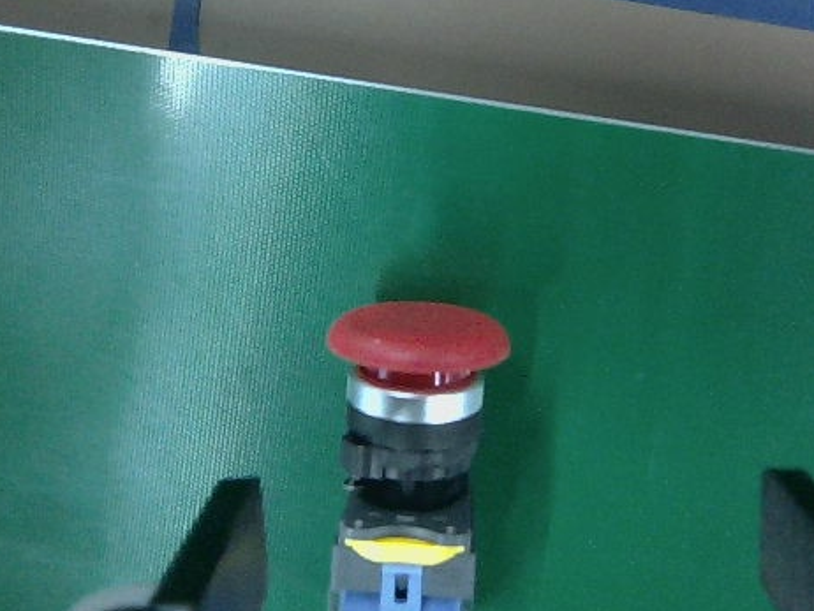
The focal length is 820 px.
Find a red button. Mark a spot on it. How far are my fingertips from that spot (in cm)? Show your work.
Where the fingertips would meet: at (506, 492), depth ≈ 16.0 cm
Red button: at (404, 337), depth ≈ 17.7 cm
Forward = object depth - fingertip depth = 17.7 - 16.0 = 1.7 cm
Right of the fingertips ≈ -2.1 cm
Down from the fingertips ≈ -2.8 cm
Total distance = √(forward² + right² + down²) = √(1.7² + (-2.1)² + (-2.8)²) = 3.9 cm
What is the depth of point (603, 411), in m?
0.20
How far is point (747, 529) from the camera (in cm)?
19.8
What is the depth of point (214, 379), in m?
0.20
